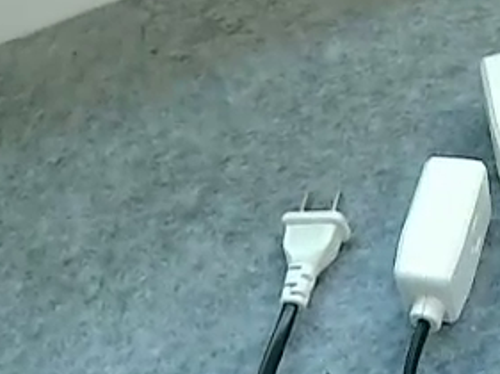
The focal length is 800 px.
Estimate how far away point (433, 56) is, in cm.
33.9
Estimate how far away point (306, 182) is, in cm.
31.0
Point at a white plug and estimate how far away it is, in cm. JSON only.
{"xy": [449, 212], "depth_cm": 25.0}
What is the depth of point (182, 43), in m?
0.384
